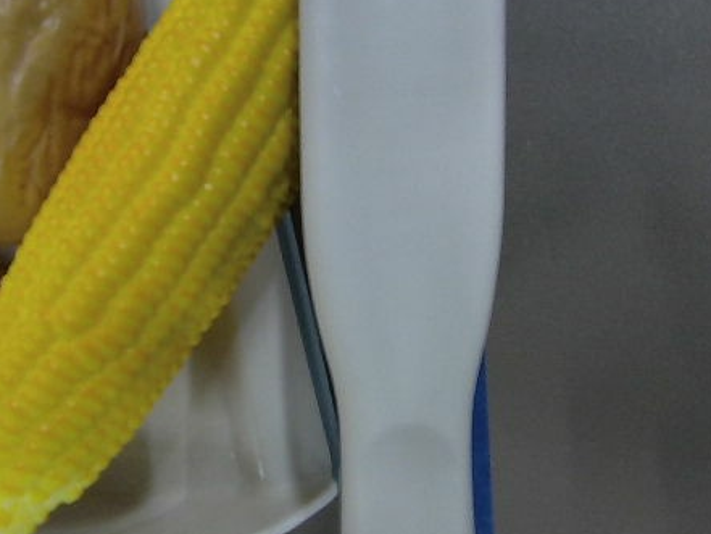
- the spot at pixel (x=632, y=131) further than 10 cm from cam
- yep
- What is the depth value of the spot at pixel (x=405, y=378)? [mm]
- 122 mm
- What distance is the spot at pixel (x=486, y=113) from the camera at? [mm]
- 121 mm
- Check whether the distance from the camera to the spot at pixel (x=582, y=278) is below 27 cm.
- yep
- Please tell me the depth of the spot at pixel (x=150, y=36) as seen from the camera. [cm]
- 16 cm
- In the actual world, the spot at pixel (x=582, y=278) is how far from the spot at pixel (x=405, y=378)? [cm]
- 10 cm
